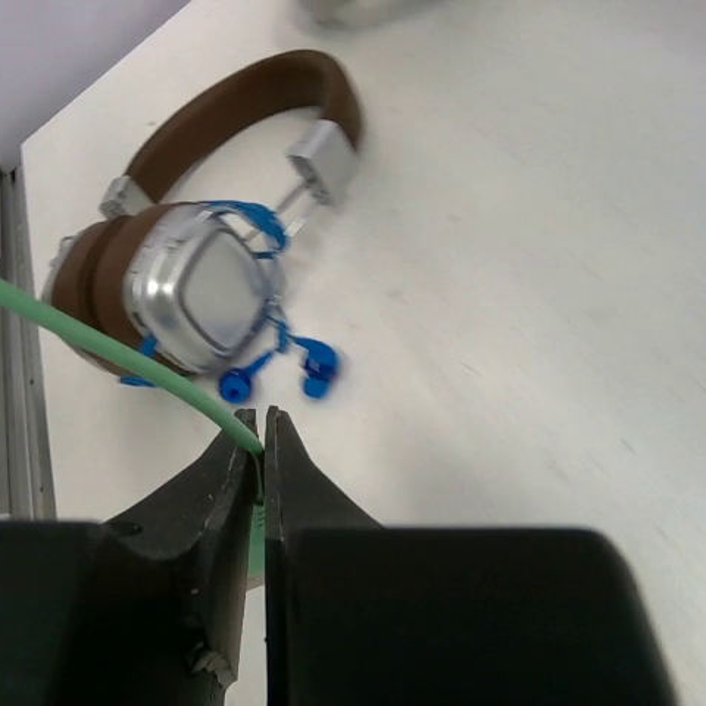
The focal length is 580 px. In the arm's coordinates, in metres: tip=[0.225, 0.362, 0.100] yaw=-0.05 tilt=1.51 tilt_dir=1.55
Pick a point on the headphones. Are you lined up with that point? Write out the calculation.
Headphones: pixel (159, 275)
Going straight down, the gripper lands at: (377, 527)
Error right in the picture ≈ -0.061 m
Error up in the picture ≈ 0.094 m
Picture right, in the arm's axes = (cos(yaw), sin(yaw)) = (cos(-0.05), sin(-0.05)) = (0.999, -0.050)
Picture up, in the arm's axes = (-sin(yaw), cos(yaw)) = (0.050, 0.999)
Move = error right · picture right + error up · picture up = -0.061 · (0.999, -0.050) + 0.094 · (0.050, 0.999) = (-0.056, 0.097) m
Goal = tip + move = (0.225, 0.362) + (-0.056, 0.097) = (0.169, 0.459) m
Distance to move = √((-0.056)² + 0.097²) = 0.112 m
Lined up (within 0.02 m)? 0.112 ≥ 0.02, so no
